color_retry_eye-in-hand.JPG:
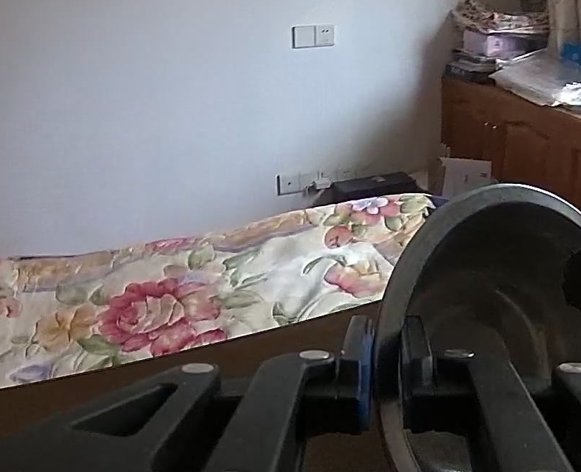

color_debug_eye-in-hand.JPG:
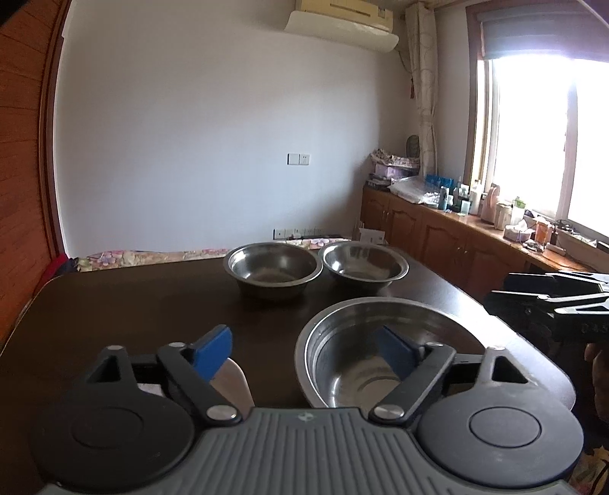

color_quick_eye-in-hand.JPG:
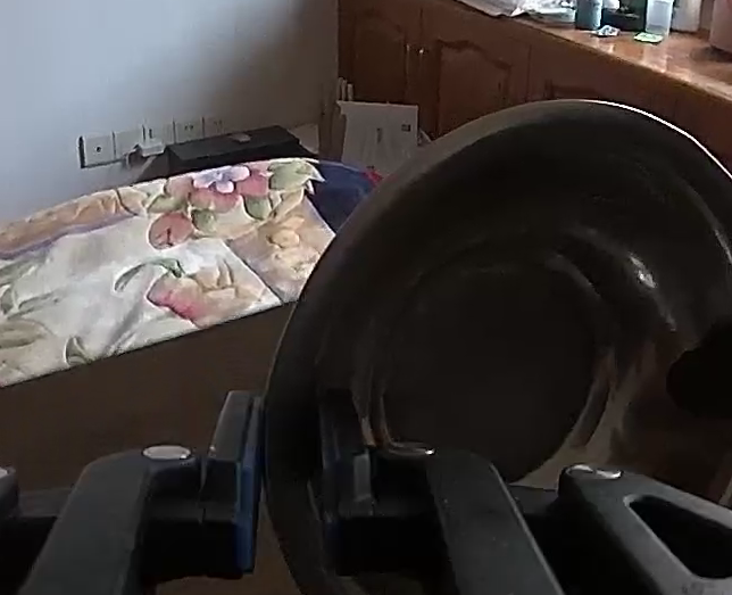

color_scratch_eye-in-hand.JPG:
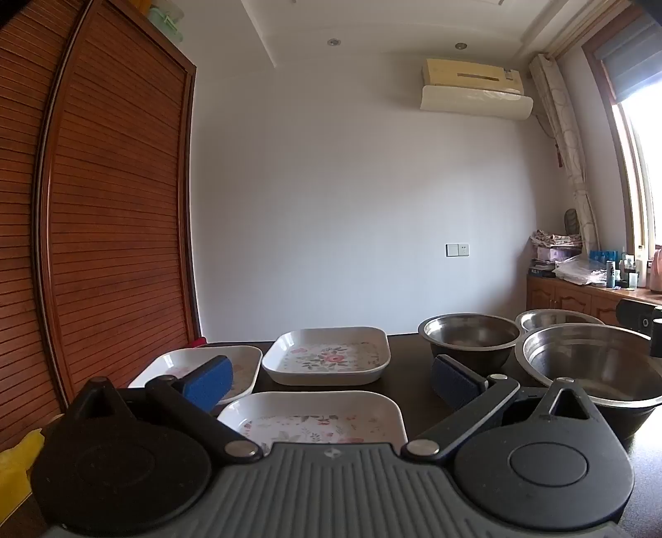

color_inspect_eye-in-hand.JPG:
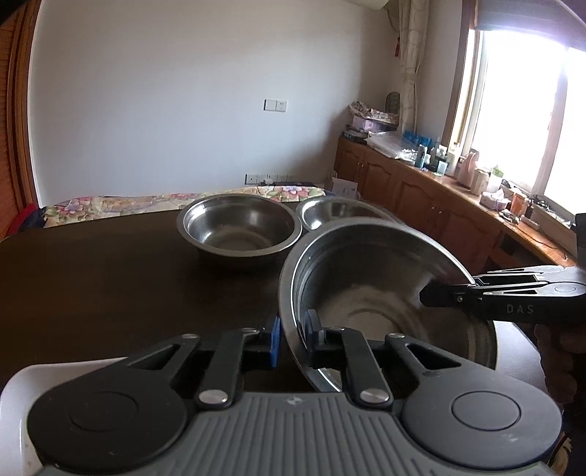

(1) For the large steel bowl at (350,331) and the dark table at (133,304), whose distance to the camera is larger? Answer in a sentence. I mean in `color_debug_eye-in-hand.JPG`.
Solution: Looking at the large steel bowl at (350,331) and the dark table at (133,304), the one further back is the dark table.
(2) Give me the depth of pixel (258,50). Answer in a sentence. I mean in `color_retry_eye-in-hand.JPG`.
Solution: From the lens, pixel (258,50) is about 1.91 m away.
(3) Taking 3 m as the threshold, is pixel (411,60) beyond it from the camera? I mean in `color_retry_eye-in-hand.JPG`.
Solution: No
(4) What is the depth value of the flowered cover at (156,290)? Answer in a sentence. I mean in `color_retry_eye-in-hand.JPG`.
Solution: Judging by eye, the flowered cover at (156,290) is 1.18 m from the camera.
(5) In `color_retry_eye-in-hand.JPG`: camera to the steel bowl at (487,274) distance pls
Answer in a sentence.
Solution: The z-distance from the camera to the steel bowl at (487,274) is 0.19 m.
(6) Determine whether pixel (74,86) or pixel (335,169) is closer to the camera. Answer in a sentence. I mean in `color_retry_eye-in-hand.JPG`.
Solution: Looking at pixel (74,86) and pixel (335,169), the camera sits closer to pixel (74,86).
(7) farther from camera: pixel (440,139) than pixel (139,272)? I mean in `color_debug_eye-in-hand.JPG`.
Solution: Yes
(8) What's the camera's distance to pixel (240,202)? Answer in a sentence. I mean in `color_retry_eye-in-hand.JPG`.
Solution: The range from the camera to pixel (240,202) is 2.15 m.
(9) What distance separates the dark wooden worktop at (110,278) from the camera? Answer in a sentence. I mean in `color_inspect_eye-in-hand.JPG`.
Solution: The picture puts the dark wooden worktop at (110,278) at a depth of 0.22 m.
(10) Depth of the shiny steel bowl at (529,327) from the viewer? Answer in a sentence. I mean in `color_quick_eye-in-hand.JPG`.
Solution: From where the picture was taken, the shiny steel bowl at (529,327) is about 0.20 m away.
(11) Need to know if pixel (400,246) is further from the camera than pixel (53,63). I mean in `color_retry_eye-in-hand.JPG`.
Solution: No
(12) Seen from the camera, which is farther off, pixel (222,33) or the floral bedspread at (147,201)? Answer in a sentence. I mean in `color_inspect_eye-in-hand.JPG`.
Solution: Between pixel (222,33) and the floral bedspread at (147,201), the more distant from the lens is pixel (222,33).
